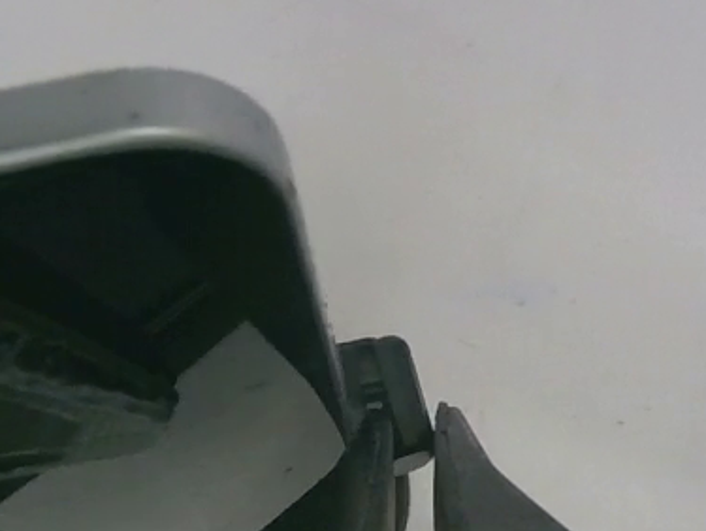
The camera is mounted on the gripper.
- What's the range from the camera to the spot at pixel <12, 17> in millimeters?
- About 436 millimeters.
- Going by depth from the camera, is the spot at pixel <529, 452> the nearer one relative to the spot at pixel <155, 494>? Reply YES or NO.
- NO.
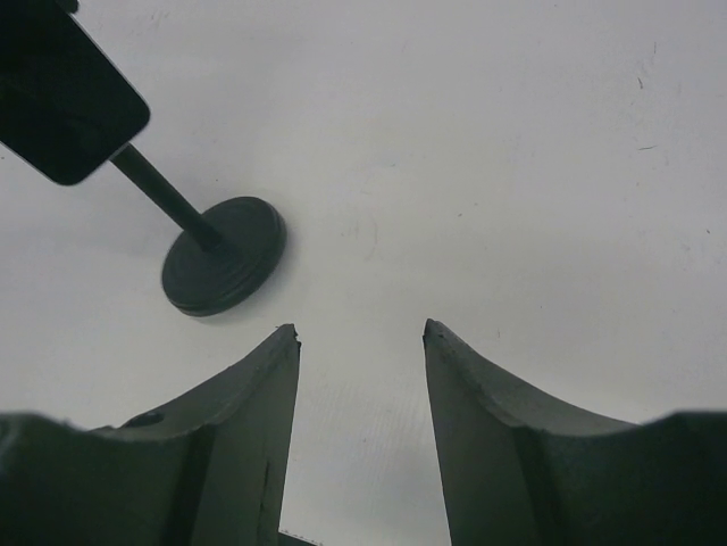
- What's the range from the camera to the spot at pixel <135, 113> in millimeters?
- About 238 millimeters.
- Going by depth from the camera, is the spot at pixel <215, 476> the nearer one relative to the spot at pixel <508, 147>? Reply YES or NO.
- YES.
